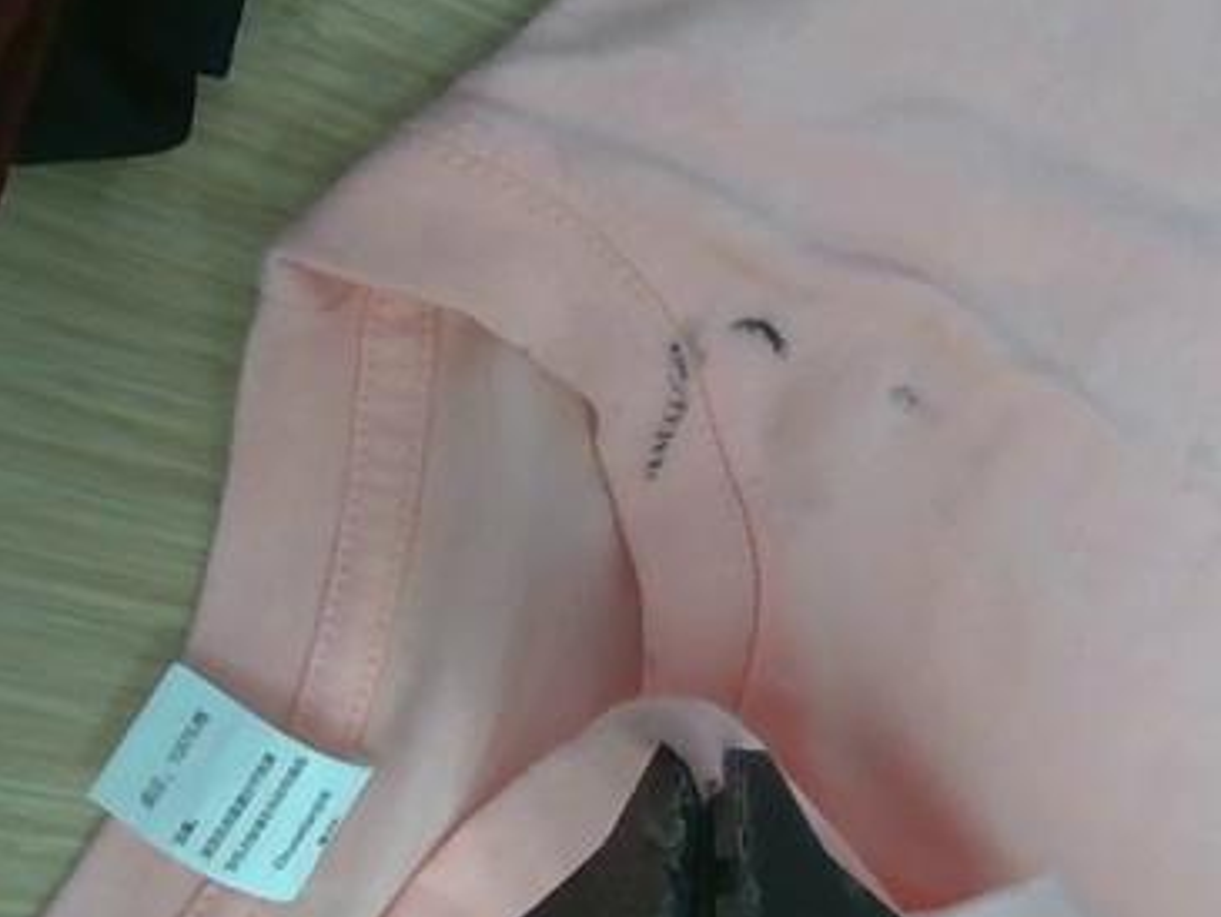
For my lab report, what is the width of the small white tag at pixel column 232, row 798? Tell me briefly.
Just about 0.033 metres.

